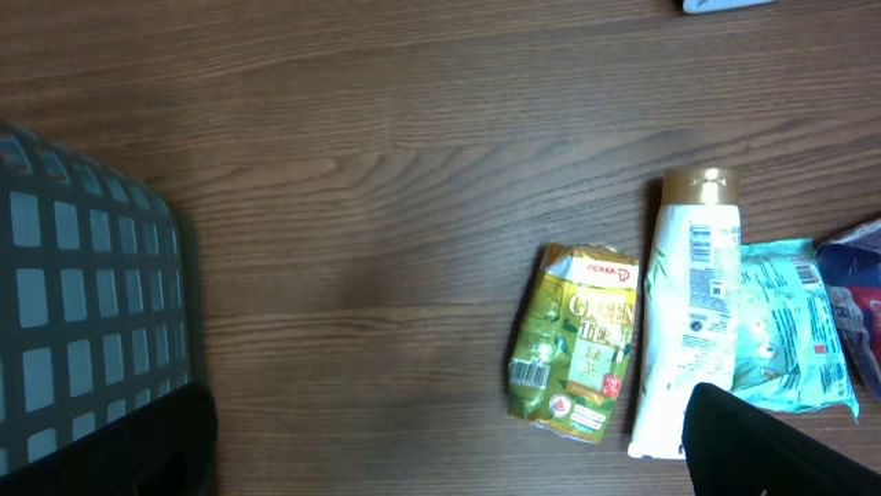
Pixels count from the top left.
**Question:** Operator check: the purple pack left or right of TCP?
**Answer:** right

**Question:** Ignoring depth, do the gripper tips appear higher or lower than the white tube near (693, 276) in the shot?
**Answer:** lower

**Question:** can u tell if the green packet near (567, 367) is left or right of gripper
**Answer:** right

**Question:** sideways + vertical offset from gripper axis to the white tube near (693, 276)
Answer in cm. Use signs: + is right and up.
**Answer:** 17.4, -7.9

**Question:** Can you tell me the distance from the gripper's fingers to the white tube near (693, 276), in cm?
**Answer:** 27.5

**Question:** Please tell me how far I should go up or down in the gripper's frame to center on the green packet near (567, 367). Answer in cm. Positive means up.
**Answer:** -14.0

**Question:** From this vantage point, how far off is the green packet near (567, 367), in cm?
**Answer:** 31.4

